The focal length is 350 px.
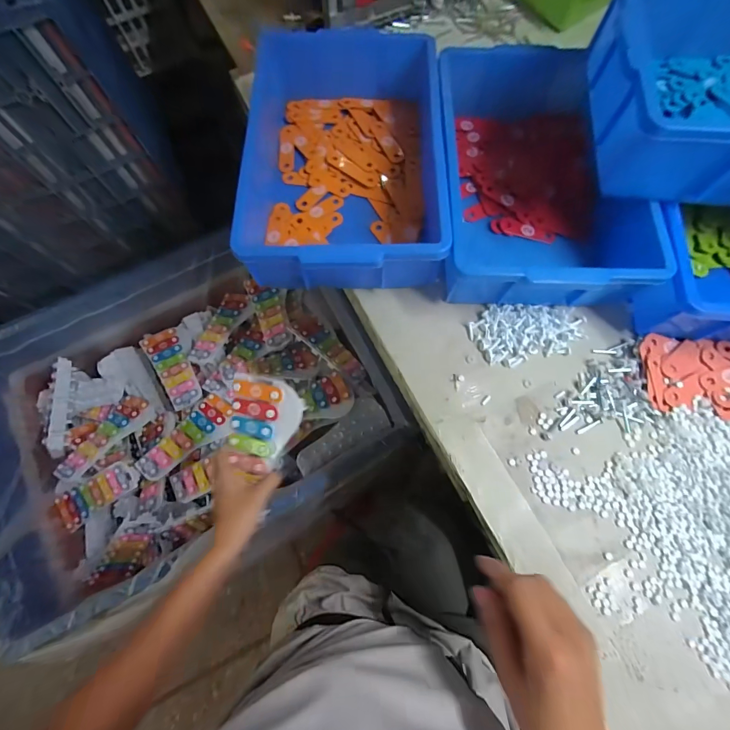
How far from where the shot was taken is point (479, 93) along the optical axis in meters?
0.54

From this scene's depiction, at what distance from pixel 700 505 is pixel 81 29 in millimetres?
1159

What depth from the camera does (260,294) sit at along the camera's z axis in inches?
37.74

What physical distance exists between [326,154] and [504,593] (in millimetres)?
589

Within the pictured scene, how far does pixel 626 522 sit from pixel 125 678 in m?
0.53

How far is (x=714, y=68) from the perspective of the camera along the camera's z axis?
1.442 feet

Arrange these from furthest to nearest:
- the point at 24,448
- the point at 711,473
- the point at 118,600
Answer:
the point at 24,448
the point at 118,600
the point at 711,473

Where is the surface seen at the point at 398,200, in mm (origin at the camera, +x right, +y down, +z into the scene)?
(48, -234, 502)

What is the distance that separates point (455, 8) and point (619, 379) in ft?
2.40

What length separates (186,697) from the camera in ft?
2.84

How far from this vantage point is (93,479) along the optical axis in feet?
2.58

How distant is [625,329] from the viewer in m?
0.47

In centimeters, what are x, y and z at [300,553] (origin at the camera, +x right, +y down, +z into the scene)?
(-18.6, 54.4, 101.2)

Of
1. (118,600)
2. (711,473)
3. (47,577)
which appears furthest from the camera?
(47,577)

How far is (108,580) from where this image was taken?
790mm

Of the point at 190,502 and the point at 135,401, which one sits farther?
the point at 135,401

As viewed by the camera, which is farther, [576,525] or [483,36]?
[483,36]

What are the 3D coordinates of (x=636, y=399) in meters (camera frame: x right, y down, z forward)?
(0.331, 0.042, 0.429)

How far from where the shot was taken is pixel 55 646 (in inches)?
24.03

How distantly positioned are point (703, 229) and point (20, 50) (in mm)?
1039

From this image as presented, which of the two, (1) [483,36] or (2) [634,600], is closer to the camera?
(2) [634,600]

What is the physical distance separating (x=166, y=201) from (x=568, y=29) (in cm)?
92.2

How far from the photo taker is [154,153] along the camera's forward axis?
2.593ft
